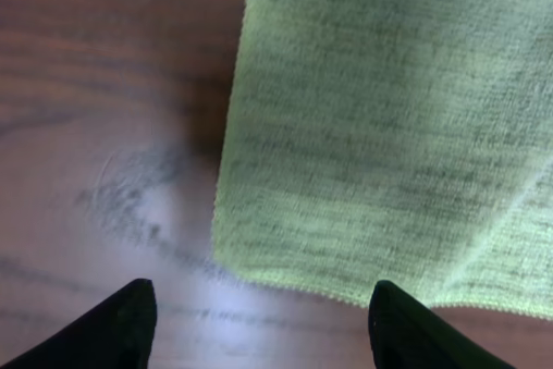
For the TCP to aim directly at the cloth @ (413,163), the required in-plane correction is 6 cm to the right and 2 cm up.
